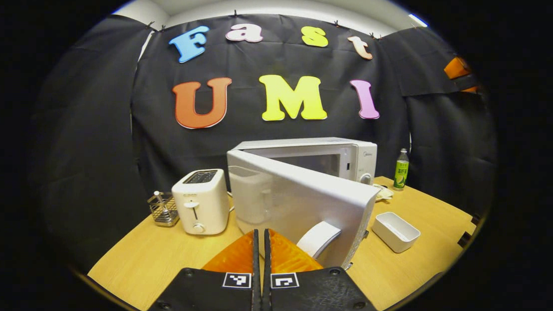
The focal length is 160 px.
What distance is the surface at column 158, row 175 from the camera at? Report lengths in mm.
648 mm from the camera.

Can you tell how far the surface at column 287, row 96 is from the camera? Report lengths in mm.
Roughly 777 mm from the viewpoint.

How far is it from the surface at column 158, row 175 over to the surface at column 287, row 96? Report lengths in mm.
Estimated: 819 mm.

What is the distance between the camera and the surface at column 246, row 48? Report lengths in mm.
About 697 mm from the camera.

